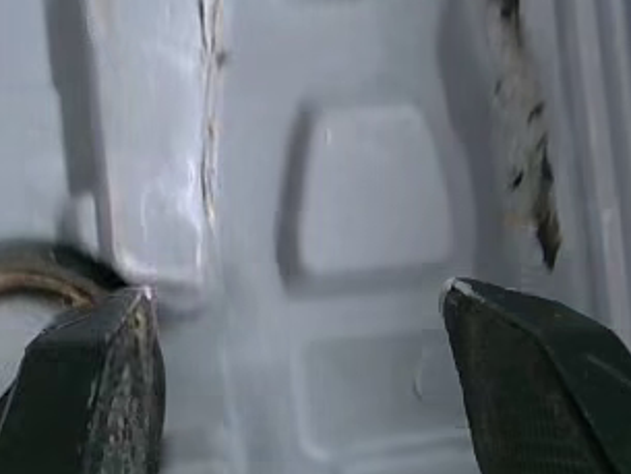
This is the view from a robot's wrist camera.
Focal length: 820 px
How far is the spot at x=137, y=98 from me, looking through this camera?
118 millimeters

How much distance lies between the spot at x=379, y=65 and the spot at x=429, y=137, point to point?
14 millimeters

Camera-to-spot at x=379, y=65 range?
134 millimeters

Range to the spot at x=375, y=334?
132 millimeters

How far do you reckon the spot at x=29, y=181 is from the spot at x=375, y=334?
59 millimeters

Quick one: depth of the spot at x=29, y=181?
119 millimeters

